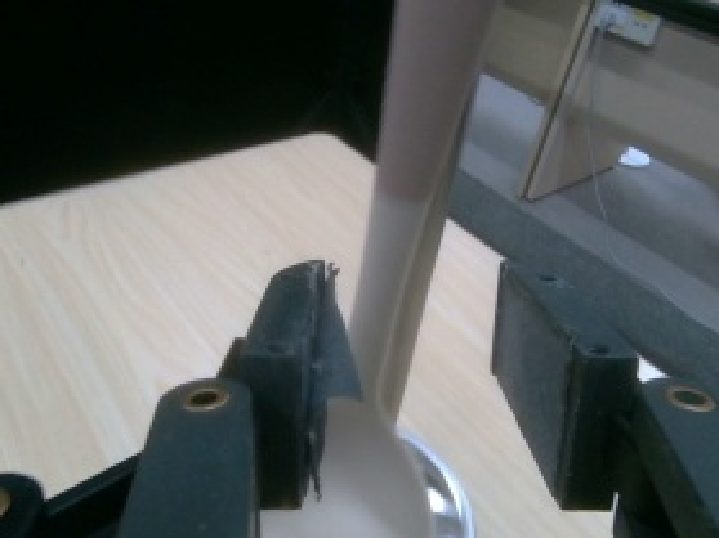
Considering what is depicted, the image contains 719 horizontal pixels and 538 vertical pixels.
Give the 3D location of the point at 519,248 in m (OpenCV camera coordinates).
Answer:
(0.526, -0.068, 1.841)

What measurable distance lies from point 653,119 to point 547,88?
14.73 inches

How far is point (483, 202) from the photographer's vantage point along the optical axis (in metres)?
2.035

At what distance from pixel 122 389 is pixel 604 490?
392 mm

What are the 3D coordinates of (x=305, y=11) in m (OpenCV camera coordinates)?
(-0.109, -0.518, 1.121)

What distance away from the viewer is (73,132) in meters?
0.838

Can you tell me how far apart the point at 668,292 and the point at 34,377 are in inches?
71.32

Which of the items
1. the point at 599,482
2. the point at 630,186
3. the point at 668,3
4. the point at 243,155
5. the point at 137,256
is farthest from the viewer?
the point at 630,186

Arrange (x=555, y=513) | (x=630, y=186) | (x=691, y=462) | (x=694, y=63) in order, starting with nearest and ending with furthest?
(x=691, y=462), (x=555, y=513), (x=694, y=63), (x=630, y=186)

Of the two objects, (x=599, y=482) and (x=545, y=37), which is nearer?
(x=599, y=482)

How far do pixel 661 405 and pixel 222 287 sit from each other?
1.524ft

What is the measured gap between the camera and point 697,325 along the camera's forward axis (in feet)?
5.408

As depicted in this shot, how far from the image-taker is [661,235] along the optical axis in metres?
1.998

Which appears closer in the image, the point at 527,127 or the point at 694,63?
the point at 694,63

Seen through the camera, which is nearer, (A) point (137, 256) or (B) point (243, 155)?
(A) point (137, 256)

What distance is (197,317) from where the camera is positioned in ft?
1.544

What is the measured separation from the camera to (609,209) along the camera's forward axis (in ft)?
6.863

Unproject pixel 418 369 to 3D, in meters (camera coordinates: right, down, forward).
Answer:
(0.048, 0.082, 0.457)

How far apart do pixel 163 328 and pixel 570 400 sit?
1.395 ft

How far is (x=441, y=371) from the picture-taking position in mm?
457

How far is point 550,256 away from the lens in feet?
5.992

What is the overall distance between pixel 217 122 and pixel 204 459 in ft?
3.517

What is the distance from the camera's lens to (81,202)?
575 mm
